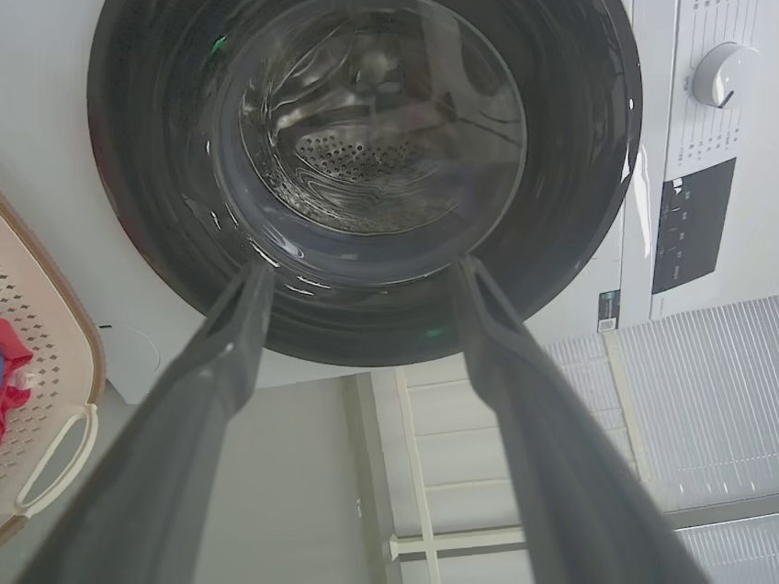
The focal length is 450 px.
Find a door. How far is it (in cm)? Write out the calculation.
Position in the image: (144, 106)
Edges: (93, 145), (637, 145)
Size in pixels = 637 - 93 = 544 px
True size: about 49.1 cm
Distance from the camera = focal length * true size / size in pixels = 450 * 49.1 / 544 = 40.6 cm
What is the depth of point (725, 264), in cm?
54.6
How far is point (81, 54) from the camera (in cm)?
39.2
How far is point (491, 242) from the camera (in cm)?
47.9
